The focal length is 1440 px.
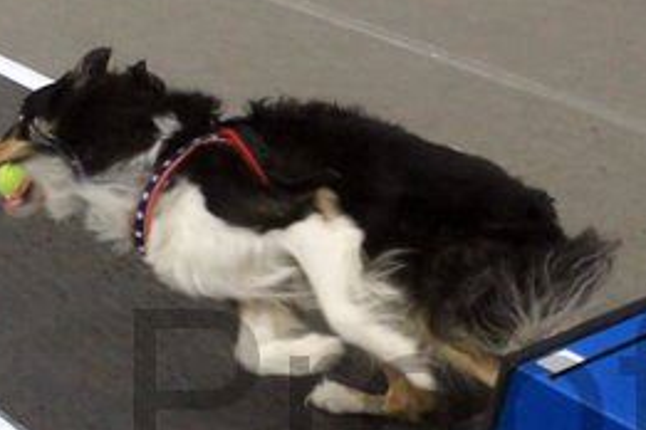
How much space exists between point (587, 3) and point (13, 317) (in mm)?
3156

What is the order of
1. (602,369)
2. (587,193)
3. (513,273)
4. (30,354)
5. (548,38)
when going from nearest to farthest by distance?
(602,369) → (513,273) → (30,354) → (587,193) → (548,38)

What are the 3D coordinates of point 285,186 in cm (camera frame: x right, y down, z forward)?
(-8, -6, 299)

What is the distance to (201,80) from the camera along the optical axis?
17.3 feet

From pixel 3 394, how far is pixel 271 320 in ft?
2.37

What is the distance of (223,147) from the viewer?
3074 millimetres

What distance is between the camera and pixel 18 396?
344 centimetres

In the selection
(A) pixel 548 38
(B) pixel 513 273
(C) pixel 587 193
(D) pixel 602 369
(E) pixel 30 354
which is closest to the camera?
(D) pixel 602 369

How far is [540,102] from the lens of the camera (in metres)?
5.04

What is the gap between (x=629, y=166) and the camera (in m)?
4.52

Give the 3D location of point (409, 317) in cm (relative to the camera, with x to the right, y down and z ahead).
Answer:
(18, 21, 296)

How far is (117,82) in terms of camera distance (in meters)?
3.29

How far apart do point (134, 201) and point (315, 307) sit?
18.5 inches

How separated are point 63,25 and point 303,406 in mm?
2885

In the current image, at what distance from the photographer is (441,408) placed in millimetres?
3235

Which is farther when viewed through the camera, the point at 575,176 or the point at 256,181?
the point at 575,176

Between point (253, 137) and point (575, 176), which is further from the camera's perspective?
point (575, 176)

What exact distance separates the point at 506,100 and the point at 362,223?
2210 millimetres

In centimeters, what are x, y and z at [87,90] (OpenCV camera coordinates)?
(-53, -28, 329)

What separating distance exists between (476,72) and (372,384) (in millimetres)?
2120

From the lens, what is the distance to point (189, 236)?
309 centimetres

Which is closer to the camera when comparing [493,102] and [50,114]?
[50,114]

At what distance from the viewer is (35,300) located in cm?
385
